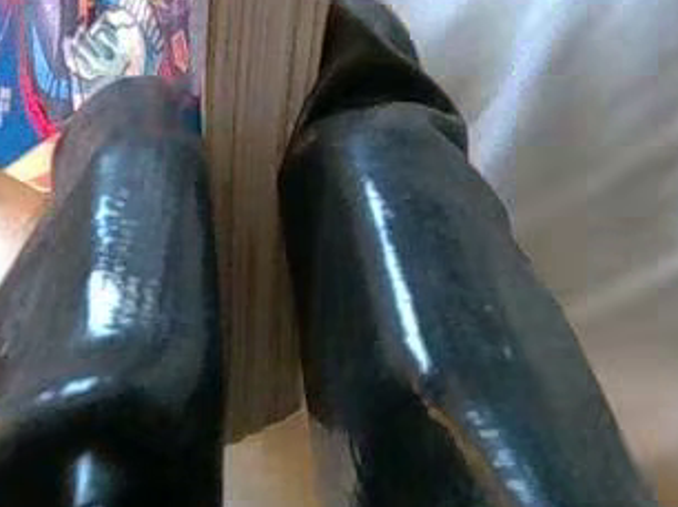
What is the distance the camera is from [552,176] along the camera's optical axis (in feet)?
0.409

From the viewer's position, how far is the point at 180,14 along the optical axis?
9.5 cm

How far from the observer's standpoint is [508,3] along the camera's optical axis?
0.135 metres

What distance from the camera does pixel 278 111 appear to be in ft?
0.262

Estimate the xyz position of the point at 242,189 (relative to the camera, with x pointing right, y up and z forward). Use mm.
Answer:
(-9, 6, 81)

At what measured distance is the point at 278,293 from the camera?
0.088 m

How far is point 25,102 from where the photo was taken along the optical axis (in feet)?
0.619

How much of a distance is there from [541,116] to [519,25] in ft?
0.051

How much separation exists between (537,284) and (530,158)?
5.4 centimetres

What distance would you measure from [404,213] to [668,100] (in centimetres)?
6.5

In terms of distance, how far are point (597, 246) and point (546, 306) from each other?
0.168 feet

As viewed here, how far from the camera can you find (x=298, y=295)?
0.254 ft

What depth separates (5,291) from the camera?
0.210 feet

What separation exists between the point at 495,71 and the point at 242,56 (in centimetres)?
6.5

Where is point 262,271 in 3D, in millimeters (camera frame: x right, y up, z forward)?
(-8, -2, 86)

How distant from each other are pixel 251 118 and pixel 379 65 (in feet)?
0.050

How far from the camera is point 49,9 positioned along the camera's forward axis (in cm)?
16.9

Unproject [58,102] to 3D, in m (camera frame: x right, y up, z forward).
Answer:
(-0.055, 0.029, 0.166)
